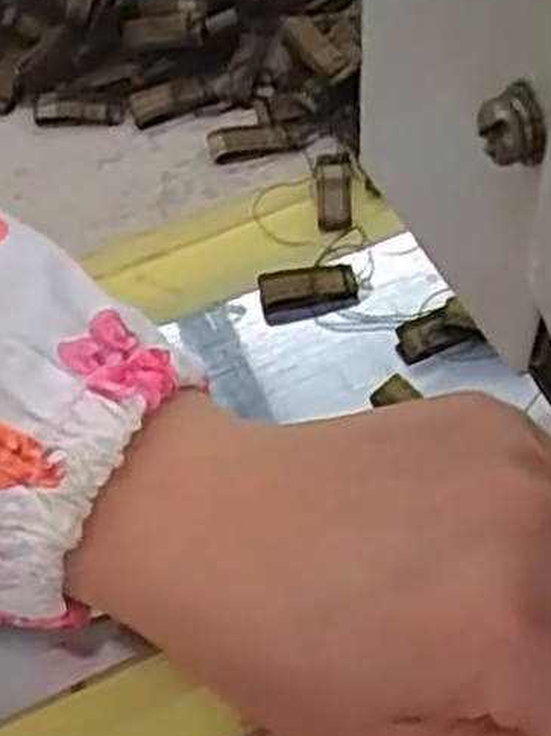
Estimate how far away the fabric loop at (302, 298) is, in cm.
28.3
